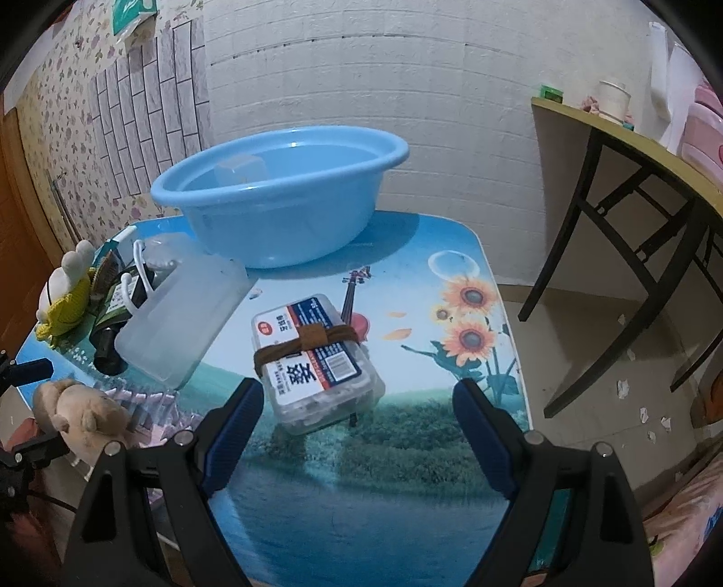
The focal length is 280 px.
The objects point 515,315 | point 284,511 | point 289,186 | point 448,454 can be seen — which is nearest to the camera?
point 284,511

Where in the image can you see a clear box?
(237, 174)

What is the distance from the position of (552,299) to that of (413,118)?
0.858 m

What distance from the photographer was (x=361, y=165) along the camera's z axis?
163mm

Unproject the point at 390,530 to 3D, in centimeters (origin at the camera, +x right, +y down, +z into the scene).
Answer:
(1.5, 10.6, 9.7)

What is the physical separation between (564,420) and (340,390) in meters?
0.866

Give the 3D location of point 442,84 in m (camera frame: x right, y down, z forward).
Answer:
(0.205, -0.538, 0.493)

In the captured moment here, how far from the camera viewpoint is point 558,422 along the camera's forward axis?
61.9 cm

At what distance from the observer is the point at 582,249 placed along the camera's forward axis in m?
0.748

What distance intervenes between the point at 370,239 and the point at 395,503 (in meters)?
0.231

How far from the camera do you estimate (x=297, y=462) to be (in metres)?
0.123

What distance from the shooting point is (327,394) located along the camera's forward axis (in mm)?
120

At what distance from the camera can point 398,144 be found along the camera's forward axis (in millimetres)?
217

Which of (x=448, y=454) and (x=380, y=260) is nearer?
(x=448, y=454)

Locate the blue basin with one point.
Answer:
(280, 199)

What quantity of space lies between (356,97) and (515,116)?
0.416 m

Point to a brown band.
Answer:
(312, 338)

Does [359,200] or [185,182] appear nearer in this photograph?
[359,200]

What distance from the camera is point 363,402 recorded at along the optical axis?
0.131 m

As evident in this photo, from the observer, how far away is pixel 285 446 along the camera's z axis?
5.10 inches
